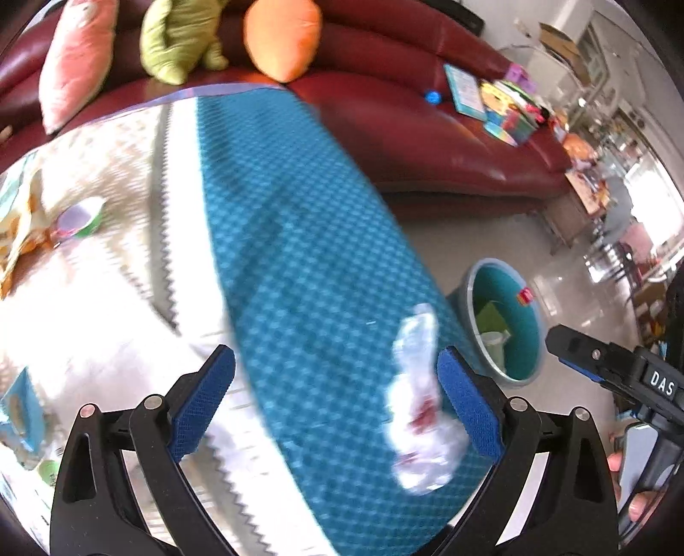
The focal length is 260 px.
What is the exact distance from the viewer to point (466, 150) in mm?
675

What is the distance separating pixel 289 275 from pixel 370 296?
0.074 metres

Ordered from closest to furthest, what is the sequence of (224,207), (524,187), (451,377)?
(451,377), (224,207), (524,187)

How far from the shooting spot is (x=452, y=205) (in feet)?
2.748

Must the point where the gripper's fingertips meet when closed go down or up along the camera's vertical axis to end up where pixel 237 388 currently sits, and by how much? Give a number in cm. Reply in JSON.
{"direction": "down", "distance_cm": 4.3}

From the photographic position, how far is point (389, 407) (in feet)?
0.625

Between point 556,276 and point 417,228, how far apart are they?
121.5cm

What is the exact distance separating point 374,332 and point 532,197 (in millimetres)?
1393

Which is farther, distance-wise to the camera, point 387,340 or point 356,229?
point 356,229

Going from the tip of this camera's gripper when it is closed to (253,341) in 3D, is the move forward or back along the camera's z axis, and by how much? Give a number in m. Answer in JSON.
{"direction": "forward", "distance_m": 0.057}

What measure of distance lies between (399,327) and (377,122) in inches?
21.45

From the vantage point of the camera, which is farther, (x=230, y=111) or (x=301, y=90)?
(x=301, y=90)

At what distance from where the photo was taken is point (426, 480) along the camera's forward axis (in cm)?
14.2

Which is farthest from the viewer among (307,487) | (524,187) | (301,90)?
(524,187)

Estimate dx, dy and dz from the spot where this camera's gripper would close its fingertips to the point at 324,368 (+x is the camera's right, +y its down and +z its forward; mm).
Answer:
(-7, 34, 61)

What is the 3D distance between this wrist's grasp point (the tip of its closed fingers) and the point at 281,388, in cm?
7.4

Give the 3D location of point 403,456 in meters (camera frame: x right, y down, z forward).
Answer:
(0.050, 0.129, 0.154)

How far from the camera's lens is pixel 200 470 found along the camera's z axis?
12.9 cm

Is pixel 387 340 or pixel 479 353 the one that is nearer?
pixel 387 340

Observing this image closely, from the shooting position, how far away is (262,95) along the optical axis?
1.227 ft

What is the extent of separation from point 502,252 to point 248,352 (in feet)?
4.564

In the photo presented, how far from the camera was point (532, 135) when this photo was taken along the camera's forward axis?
1073mm

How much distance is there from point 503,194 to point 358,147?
0.715 m

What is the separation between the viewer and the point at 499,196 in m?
0.906

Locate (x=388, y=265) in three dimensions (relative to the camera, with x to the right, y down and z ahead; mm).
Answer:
(54, -12, 260)

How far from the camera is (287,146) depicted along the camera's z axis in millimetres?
308

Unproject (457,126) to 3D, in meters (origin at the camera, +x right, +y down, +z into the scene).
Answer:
(0.430, -0.527, 0.738)
